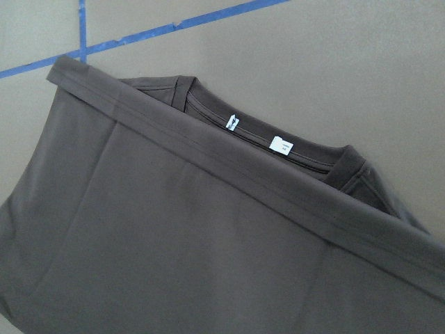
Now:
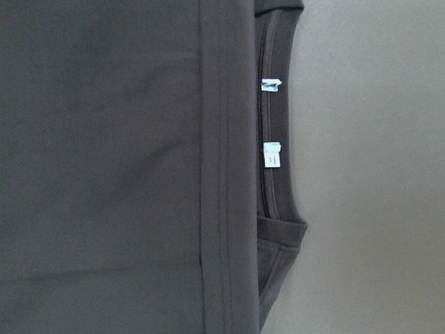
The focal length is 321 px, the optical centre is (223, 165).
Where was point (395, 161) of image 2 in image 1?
[329, 130]
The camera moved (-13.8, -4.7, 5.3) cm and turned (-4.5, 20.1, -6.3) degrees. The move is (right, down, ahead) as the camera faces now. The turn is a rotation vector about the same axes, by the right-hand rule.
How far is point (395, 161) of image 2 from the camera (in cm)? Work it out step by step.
Match in image 1: (329, 130)
Lens distortion: small
With the camera's turn undone = (329, 130) rotated by (4.5, -20.1, 6.3) degrees = (218, 112)
Shift in x = 218 - 395 = -177 px
Pixels from centre = 218 - 223 = -5 px
Depth = (focal length * move right - pixels from centre * move ahead) / shift = (321 * (-13.8) - (-5) * 5.3) / (-177) = (-4429.8 - (-26.5)) / (-177) = -4403.3 / (-177) = 24.9 cm
